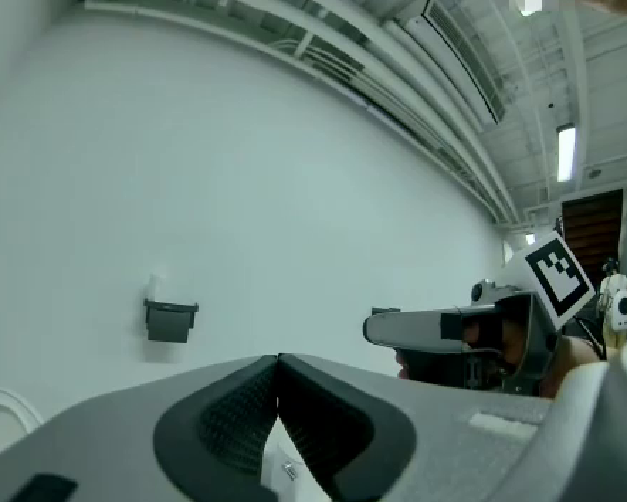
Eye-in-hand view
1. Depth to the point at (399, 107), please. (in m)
1.497 metres from the camera.
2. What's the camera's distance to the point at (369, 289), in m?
1.259 metres, roughly.
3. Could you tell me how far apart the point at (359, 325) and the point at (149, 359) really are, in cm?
About 102.7 centimetres.
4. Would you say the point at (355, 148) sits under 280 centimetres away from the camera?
yes
